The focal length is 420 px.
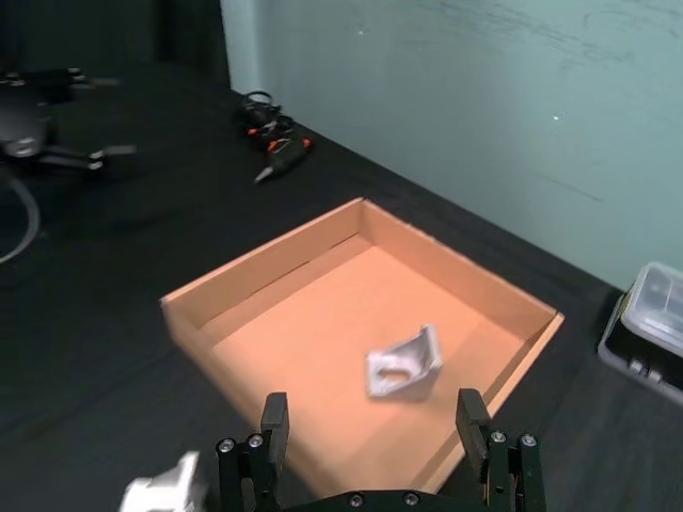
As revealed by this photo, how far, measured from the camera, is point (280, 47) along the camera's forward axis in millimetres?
983

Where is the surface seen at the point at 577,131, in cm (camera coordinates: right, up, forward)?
(34.6, 18.2, 60.7)

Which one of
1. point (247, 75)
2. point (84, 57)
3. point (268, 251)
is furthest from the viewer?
point (247, 75)

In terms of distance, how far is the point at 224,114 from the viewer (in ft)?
1.994

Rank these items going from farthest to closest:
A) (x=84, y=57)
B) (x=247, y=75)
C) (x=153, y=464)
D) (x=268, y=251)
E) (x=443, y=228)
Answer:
(x=247, y=75) → (x=84, y=57) → (x=443, y=228) → (x=268, y=251) → (x=153, y=464)

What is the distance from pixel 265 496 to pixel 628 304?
306mm

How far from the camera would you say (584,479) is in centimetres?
25.5

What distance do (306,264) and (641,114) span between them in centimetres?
49.5

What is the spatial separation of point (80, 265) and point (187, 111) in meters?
0.335

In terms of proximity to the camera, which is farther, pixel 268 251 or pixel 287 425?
pixel 268 251

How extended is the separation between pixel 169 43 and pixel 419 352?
0.878 m

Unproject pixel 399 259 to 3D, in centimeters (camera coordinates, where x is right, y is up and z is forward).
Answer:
(5.5, -0.3, 39.2)

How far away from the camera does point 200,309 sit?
30.4cm

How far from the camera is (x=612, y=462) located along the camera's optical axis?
0.265 m

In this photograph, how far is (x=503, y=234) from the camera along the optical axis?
44.6 cm

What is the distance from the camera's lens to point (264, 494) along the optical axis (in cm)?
11.9

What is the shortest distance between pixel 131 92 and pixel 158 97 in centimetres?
4.6

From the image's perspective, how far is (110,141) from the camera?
51.4 centimetres

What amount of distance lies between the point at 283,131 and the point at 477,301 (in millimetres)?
306

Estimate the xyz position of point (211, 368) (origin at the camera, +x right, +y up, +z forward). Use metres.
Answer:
(-0.083, -0.072, 0.271)

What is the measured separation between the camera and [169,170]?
47.8 centimetres

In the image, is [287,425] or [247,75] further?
[247,75]

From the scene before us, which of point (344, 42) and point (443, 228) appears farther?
point (344, 42)
